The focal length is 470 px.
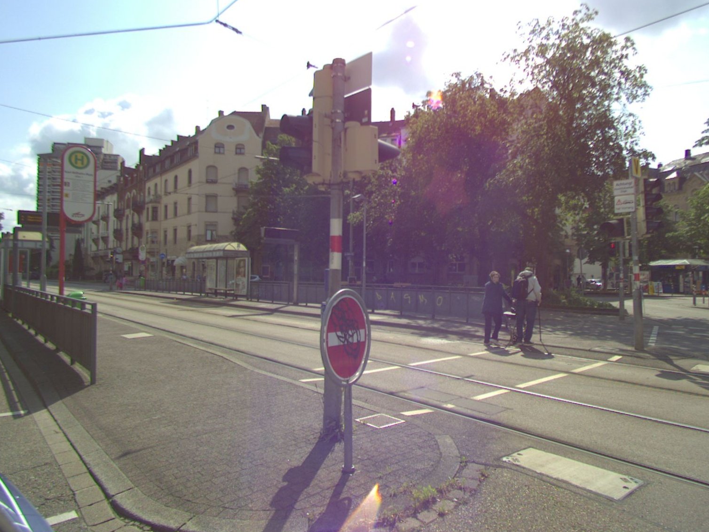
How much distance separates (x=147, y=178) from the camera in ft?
242

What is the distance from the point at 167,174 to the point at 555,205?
58.4 metres

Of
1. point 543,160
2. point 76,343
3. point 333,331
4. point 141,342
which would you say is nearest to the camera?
point 76,343

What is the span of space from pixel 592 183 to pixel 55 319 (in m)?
18.3

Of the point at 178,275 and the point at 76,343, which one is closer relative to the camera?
the point at 76,343

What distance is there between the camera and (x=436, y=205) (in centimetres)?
2619

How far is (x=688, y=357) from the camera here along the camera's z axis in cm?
804

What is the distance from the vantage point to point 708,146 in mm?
23290

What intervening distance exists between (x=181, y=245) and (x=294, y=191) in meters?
23.4

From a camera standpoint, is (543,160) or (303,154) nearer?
(303,154)

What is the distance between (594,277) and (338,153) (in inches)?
3167

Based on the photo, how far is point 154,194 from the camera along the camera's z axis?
230ft

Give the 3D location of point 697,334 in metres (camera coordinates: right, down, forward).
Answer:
(9.10, 1.75, 11.97)

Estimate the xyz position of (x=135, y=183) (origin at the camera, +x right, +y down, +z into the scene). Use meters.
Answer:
(-35.65, -13.18, 78.71)

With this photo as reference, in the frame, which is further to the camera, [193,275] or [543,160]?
[193,275]

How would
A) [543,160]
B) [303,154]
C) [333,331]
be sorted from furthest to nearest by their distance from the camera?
[543,160]
[333,331]
[303,154]

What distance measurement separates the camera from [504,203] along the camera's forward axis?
19.1m

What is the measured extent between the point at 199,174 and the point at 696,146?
163 ft

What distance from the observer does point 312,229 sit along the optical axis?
3701 cm

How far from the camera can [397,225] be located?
27231 millimetres

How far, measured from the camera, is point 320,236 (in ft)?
116

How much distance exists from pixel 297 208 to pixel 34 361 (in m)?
30.0

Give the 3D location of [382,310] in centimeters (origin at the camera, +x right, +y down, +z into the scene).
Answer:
(100, 149, 1618)
